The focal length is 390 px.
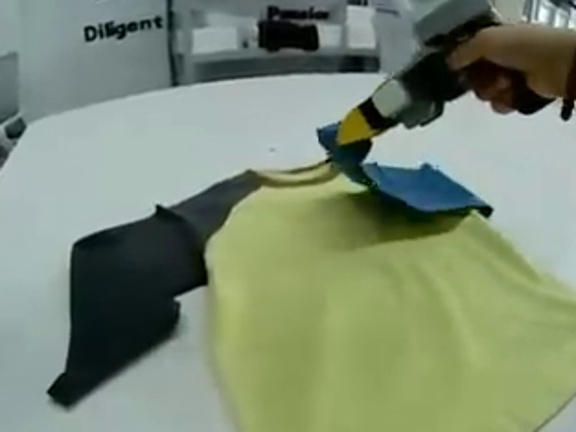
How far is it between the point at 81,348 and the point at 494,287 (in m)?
0.37

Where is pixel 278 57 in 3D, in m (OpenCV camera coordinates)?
(-0.067, -1.109, 2.570)

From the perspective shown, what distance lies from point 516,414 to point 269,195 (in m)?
0.35

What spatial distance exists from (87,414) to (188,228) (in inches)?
8.62

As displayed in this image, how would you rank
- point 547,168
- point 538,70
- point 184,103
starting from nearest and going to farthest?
point 538,70 < point 547,168 < point 184,103

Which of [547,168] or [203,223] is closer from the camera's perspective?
[203,223]

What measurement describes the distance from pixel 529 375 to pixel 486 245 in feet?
0.58

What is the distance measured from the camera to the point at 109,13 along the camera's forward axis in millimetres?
2119

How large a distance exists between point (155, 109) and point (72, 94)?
6.094 feet

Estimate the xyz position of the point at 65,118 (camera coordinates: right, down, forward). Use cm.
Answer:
(-56.7, -27.4, 87.2)

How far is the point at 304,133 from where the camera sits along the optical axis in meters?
0.68

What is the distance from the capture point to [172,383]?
24.5 cm

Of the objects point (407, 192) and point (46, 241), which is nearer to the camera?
point (46, 241)

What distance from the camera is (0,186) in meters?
0.54

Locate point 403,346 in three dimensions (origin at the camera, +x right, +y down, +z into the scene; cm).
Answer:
(8.8, 9.6, 27.2)

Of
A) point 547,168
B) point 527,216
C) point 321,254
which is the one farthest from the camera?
point 547,168

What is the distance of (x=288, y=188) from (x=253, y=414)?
1.002ft

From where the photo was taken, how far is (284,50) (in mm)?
2168

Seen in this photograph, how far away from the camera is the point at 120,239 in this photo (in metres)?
0.38

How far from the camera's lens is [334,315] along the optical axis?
0.981ft

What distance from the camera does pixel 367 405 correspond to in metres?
0.23

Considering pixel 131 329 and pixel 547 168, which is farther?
pixel 547 168

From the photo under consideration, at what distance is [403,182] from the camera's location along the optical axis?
1.678 ft
